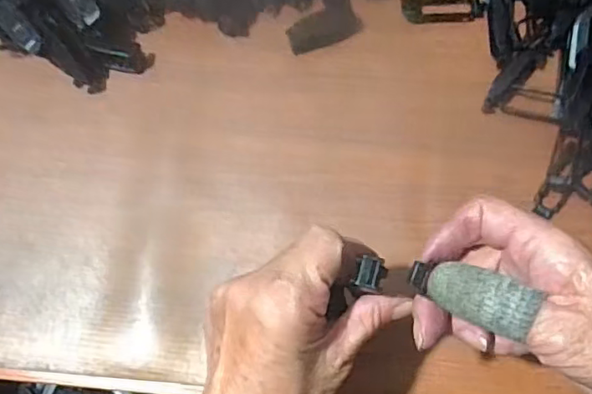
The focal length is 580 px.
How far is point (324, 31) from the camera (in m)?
0.411
